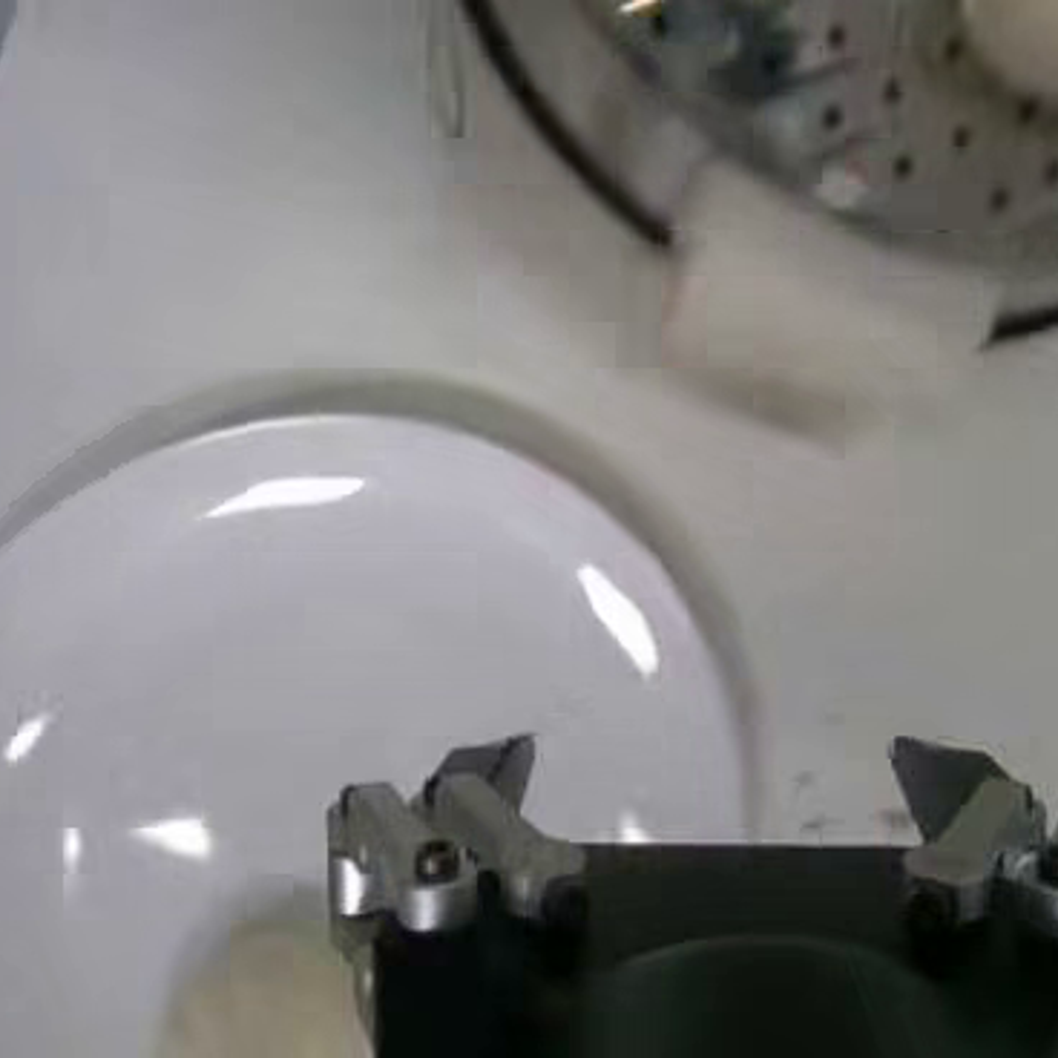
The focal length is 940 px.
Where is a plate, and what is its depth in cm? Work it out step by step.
Pixel: (332, 596)
Edge pixels: (152, 456), (312, 899)
Apparent span = √((312 − 152)² + (899 − 456)²) = 471 px
Physical span ≈ 18.0 cm
Depth = focal length × physical span / apparent span = 940 × 18.0 / 471 = 35.9 cm
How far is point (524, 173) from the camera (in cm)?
41.7
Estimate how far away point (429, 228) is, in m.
0.405
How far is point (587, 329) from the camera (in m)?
0.417
